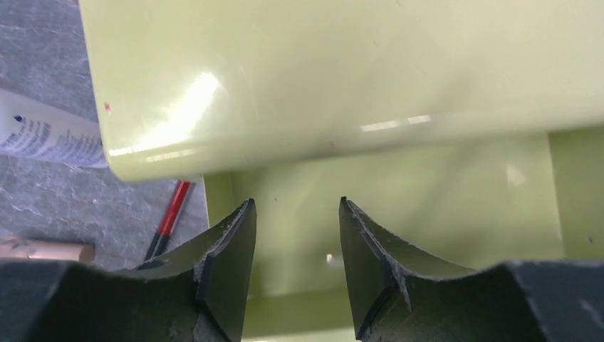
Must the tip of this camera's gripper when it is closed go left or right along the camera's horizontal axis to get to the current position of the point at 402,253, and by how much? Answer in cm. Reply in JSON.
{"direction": "right", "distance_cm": 2.9}

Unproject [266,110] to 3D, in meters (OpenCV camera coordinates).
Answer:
(-0.013, -0.024, 0.122)

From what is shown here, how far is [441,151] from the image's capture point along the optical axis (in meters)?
0.217

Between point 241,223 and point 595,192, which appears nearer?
point 241,223

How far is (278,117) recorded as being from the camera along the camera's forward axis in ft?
0.402

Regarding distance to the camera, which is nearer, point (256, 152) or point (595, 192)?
point (256, 152)

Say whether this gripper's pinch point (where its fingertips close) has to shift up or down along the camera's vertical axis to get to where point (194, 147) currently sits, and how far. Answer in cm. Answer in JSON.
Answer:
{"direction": "up", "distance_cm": 2.7}

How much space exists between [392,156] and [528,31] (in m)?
0.110

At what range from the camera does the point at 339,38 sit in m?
0.119

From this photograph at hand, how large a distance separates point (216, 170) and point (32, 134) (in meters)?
0.172

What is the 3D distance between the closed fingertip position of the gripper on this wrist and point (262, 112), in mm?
50

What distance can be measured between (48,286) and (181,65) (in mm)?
105

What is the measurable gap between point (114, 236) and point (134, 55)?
244 millimetres

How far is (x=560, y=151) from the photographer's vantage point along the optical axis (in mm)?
208

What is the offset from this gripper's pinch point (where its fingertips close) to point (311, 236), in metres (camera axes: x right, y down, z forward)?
(0.010, 0.029, 0.070)

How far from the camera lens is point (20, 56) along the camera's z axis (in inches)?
12.68

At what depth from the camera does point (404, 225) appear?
0.716ft

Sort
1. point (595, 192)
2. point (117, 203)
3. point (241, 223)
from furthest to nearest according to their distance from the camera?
point (117, 203), point (595, 192), point (241, 223)

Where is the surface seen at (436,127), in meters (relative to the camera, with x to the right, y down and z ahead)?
(0.057, -0.019, 0.129)

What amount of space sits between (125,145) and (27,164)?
0.281 meters

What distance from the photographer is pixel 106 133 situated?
0.402 feet

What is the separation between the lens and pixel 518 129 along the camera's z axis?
13.3 centimetres

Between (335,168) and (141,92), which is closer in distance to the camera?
(141,92)

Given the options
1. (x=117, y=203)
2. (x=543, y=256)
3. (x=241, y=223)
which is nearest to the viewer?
(x=241, y=223)

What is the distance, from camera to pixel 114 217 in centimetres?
30.4

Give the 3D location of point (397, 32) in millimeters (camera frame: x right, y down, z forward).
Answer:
(38, -54, 119)

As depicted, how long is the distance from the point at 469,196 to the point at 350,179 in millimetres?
85
